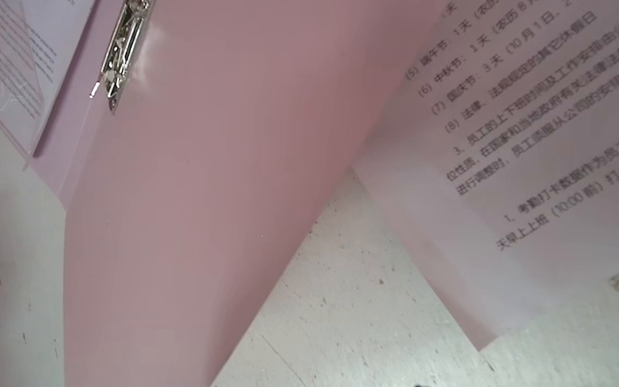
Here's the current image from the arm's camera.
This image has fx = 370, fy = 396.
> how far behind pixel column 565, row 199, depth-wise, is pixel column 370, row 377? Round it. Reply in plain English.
Just about 4 centimeters.
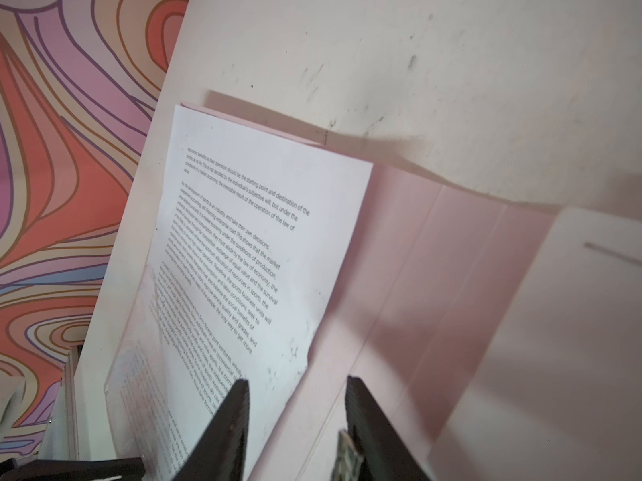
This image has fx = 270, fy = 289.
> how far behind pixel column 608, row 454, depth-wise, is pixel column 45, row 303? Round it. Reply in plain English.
Just about 33 centimeters.
